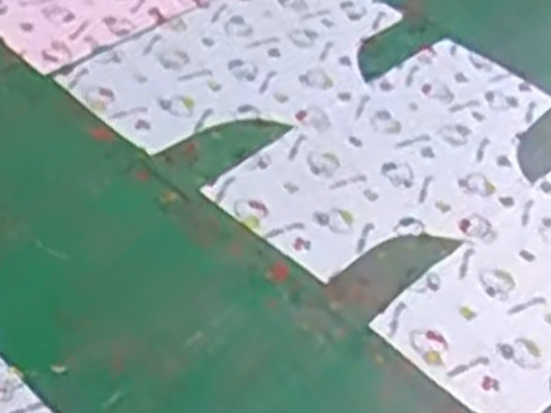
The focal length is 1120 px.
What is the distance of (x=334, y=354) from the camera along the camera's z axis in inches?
29.36

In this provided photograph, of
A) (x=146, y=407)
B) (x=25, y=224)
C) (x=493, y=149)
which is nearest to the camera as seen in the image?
(x=146, y=407)

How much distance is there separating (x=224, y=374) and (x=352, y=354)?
0.329 ft

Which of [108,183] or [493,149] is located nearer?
[108,183]

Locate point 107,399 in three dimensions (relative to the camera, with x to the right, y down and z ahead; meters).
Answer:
(-0.101, 0.116, 0.672)

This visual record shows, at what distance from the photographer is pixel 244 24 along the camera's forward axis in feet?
3.349

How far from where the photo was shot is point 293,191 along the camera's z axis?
0.859 meters

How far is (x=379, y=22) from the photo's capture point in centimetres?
107.0

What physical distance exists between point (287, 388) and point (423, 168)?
27.4cm

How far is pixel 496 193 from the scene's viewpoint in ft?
2.959

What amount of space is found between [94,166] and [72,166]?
0.055 ft

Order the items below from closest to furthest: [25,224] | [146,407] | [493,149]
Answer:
[146,407], [25,224], [493,149]

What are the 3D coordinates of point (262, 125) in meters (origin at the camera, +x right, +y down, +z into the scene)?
(-0.011, -0.066, 0.912)

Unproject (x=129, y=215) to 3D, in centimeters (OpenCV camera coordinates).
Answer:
(-10.4, 0.6, 79.3)

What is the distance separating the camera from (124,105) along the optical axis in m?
0.898

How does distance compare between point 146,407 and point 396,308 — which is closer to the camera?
point 146,407

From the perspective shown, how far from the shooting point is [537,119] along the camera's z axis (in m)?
0.988

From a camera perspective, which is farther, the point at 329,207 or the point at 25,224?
the point at 329,207

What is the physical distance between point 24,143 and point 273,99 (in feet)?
0.720

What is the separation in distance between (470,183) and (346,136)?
0.106m

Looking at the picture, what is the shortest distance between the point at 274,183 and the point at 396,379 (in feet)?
0.624

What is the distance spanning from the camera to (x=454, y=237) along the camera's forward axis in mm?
853

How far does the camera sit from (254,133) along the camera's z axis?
0.900m
